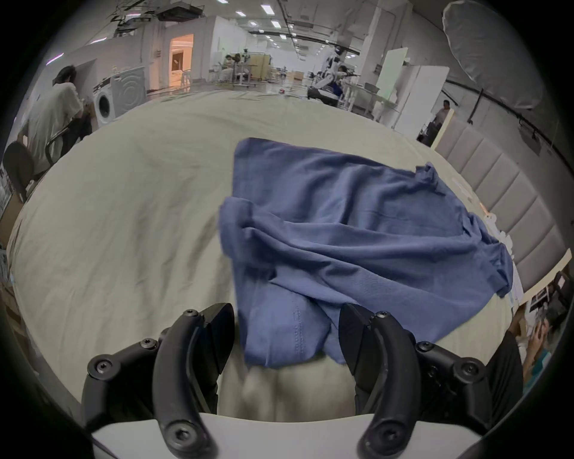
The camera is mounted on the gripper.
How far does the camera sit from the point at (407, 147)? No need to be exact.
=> 55 cm
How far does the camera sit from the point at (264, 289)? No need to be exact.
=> 13 cm
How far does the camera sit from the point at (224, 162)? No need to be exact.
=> 21 cm
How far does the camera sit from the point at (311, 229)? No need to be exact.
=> 17 cm
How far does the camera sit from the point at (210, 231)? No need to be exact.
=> 14 cm
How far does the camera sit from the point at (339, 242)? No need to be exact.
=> 17 cm
